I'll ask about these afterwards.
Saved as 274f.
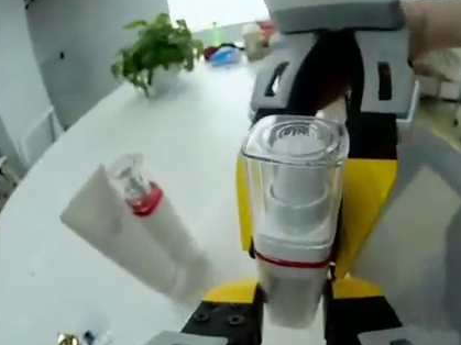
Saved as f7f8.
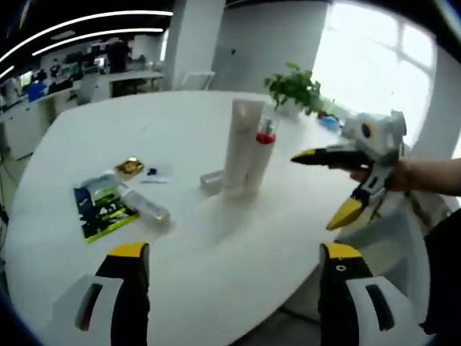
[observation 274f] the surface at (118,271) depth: 317 millimetres
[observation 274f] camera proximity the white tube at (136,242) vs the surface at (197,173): the white tube at (136,242)
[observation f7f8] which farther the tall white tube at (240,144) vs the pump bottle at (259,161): the pump bottle
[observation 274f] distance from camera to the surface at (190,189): 421 millimetres
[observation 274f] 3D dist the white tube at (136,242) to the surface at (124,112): 817 millimetres
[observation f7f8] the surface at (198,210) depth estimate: 291 millimetres
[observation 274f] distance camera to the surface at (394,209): 220 millimetres
